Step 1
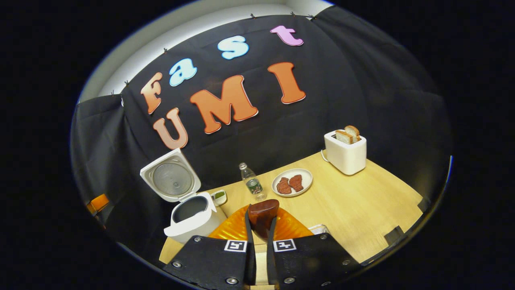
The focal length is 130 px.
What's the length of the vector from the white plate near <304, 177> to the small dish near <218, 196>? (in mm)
517 mm.
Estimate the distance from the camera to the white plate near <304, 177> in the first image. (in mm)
619 mm.
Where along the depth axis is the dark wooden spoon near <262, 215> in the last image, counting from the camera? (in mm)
99 mm.
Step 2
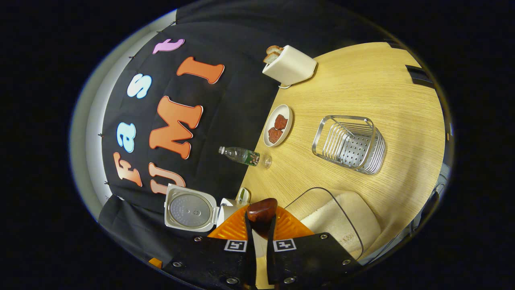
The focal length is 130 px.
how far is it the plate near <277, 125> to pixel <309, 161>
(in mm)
277 mm.
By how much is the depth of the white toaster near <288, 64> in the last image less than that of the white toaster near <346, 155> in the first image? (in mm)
68 mm.
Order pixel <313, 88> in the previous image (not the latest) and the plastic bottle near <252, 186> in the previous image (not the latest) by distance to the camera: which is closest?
The plastic bottle near <252, 186> in the previous image (not the latest).
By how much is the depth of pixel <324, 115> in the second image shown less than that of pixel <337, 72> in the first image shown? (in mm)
302 mm.
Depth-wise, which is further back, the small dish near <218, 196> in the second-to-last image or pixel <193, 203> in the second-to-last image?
The small dish near <218, 196> in the second-to-last image.
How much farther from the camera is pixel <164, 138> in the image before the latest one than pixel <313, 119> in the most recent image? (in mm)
415 mm.
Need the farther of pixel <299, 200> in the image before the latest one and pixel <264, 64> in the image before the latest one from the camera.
Pixel <264, 64> in the image before the latest one.
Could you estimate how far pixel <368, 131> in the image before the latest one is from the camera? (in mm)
777 mm.
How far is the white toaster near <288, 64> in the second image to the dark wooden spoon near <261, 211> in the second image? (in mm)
500 mm.
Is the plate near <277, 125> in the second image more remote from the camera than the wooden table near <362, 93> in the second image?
Yes.
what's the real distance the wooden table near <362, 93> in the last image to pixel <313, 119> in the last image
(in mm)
199 mm.
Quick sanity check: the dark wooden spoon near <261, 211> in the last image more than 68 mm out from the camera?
Yes.
